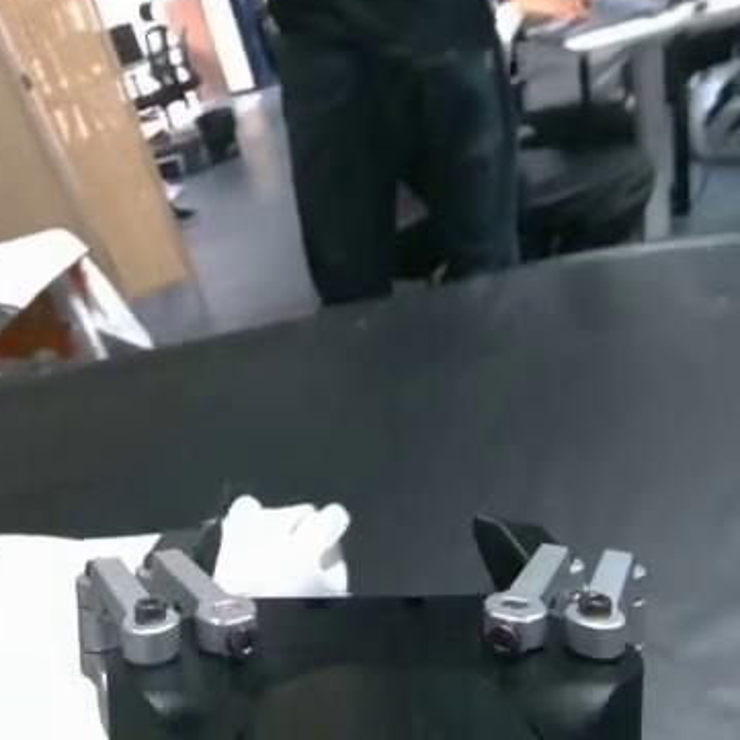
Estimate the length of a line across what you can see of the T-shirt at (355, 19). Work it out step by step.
Real size ≈ 31.8 cm
Edges: (275, 19), (492, 19)
Size in the image = 492 - 275 = 217 px
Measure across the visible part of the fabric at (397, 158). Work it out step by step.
Real size ≈ 35.3 cm
Edges: (294, 173), (514, 143)
Size in the image = sqrt((514 - 294)^2 + (173 - 143)^2) = 222 px
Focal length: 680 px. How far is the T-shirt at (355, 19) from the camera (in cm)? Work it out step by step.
Depth = focal length * real size / size in the image = 680 * 31.8 / 217 = 99.6 cm
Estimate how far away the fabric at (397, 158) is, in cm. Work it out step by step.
Depth = focal length * real size / size in the image = 680 * 35.3 / 222 = 108.1 cm
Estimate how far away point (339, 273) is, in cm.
118.4
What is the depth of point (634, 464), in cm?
39.1
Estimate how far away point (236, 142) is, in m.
5.283
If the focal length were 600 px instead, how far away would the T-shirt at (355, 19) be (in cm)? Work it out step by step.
Depth = focal length * real size / size in the image = 600 * 31.8 / 217 = 87.9 cm
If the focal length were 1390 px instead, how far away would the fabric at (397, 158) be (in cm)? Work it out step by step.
Depth = focal length * real size / size in the image = 1390 * 35.3 / 222 = 221.0 cm
